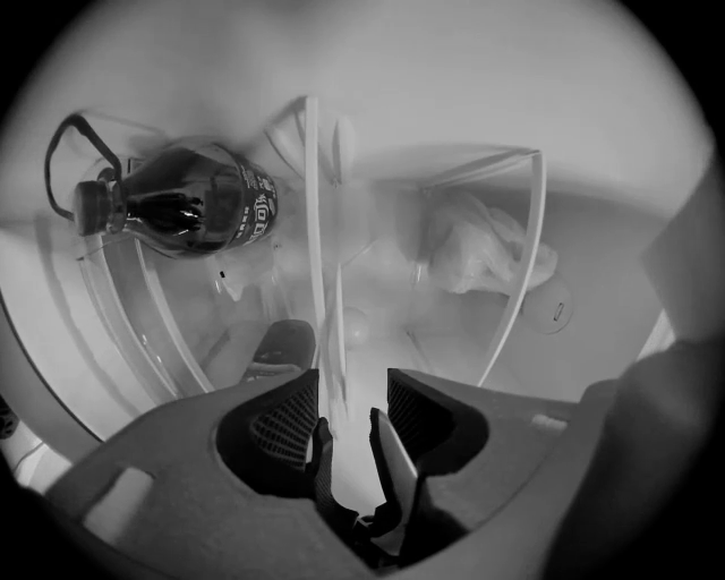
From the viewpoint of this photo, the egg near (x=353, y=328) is 16 cm away.
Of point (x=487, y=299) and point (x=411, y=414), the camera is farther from point (x=487, y=299).
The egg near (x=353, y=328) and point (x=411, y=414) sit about 10 cm from each other.
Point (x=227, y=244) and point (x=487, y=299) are 55 cm apart.
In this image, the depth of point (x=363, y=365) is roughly 39 cm.
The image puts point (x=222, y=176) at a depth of 10 cm.
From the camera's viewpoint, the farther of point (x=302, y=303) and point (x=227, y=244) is point (x=302, y=303).
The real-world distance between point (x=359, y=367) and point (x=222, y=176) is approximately 41 cm.
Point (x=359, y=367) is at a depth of 38 cm.
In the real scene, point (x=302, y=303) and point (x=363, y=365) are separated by 21 cm, point to point.
